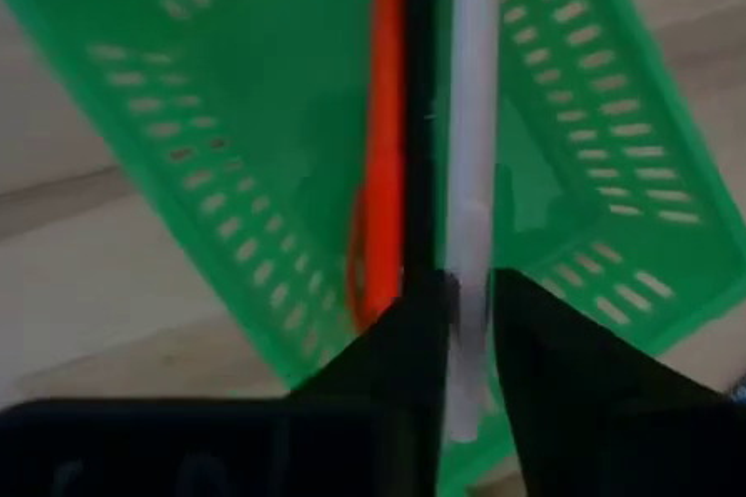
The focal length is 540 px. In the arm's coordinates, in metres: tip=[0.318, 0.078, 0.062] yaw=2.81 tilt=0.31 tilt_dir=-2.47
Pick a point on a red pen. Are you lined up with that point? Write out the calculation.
Red pen: pixel (388, 114)
Spot straight below the gripper: (429, 248)
Offset right in the picture ≈ -0.013 m
Offset up in the picture ≈ 0.040 m
Picture right, in the arm's axes = (cos(yaw), sin(yaw)) = (cos(2.81), sin(2.81)) = (-0.946, 0.326)
Picture up, in the arm's axes = (-sin(yaw), cos(yaw)) = (-0.326, -0.946)
Move = offset right × picture right + offset up × picture up = -0.013 × (-0.946, 0.326) + 0.040 × (-0.326, -0.946) = (-0.001, -0.042) m
Goal = tip + move = (0.318, 0.078) + (-0.001, -0.042) = (0.317, 0.036) m
Distance to move = √((-0.001)² + (-0.042)²) = 0.042 m
Lined up (within 0.02 m)? 0.042 ≥ 0.02, so no
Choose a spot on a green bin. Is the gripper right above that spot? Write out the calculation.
Green bin: pixel (141, 80)
Spot straight below the gripper: (429, 248)
Offset right in the picture ≈ -0.075 m
Offset up in the picture ≈ 0.047 m
Picture right, in the arm's axes = (cos(yaw), sin(yaw)) = (cos(2.81), sin(2.81)) = (-0.946, 0.326)
Picture up, in the arm's axes = (-sin(yaw), cos(yaw)) = (-0.326, -0.946)
Move = offset right × picture right + offset up × picture up = -0.075 × (-0.946, 0.326) + 0.047 × (-0.326, -0.946) = (0.056, -0.069) m
Goal = tip + move = (0.318, 0.078) + (0.056, -0.069) = (0.374, 0.009) m
Distance to move = √(0.056² + (-0.069)²) = 0.089 m
Lined up (within 0.02 m)? 0.089 ≥ 0.02, so no
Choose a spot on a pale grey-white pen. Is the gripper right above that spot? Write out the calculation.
Pale grey-white pen: pixel (473, 147)
Spot straight below the gripper: (429, 248)
Offset right in the picture ≈ -0.004 m
Offset up in the picture ≈ 0.029 m
Picture right, in the arm's axes = (cos(yaw), sin(yaw)) = (cos(2.81), sin(2.81)) = (-0.946, 0.326)
Picture up, in the arm's axes = (-sin(yaw), cos(yaw)) = (-0.326, -0.946)
Move = offset right × picture right + offset up × picture up = -0.004 × (-0.946, 0.326) + 0.029 × (-0.326, -0.946) = (-0.006, -0.029) m
Goal = tip + move = (0.318, 0.078) + (-0.006, -0.029) = (0.312, 0.049) m
Distance to move = √((-0.006)² + (-0.029)²) = 0.030 m
Lined up (within 0.02 m)? 0.030 ≥ 0.02, so no
